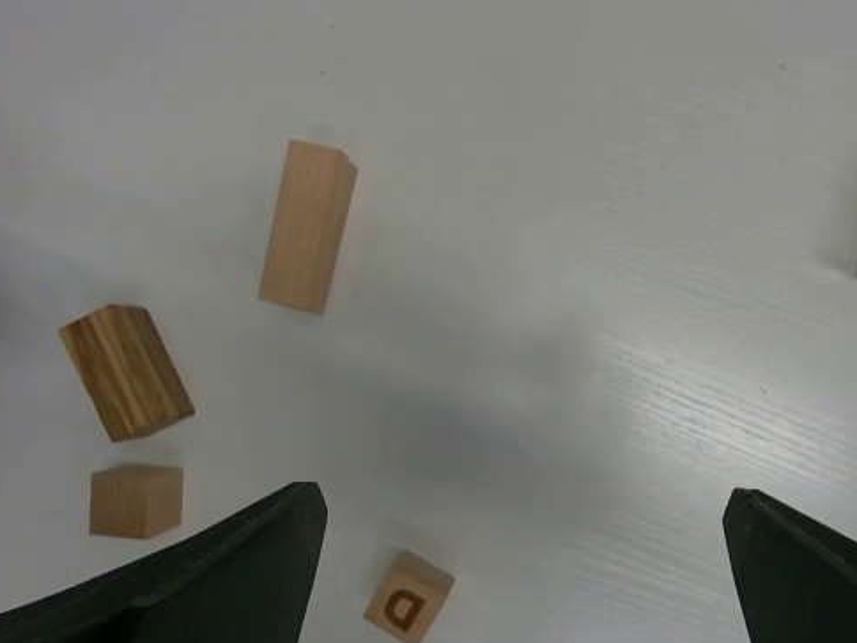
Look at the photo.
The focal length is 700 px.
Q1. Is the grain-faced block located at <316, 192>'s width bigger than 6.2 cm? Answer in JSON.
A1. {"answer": false}

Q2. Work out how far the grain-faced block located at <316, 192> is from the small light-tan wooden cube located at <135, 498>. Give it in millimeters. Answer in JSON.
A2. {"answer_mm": 168}

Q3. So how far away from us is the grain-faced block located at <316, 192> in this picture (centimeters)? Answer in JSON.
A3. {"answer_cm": 31.6}

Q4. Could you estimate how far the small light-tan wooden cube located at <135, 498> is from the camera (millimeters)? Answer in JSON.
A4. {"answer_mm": 329}

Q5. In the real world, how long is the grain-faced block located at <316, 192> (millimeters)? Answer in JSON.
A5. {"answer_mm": 73}

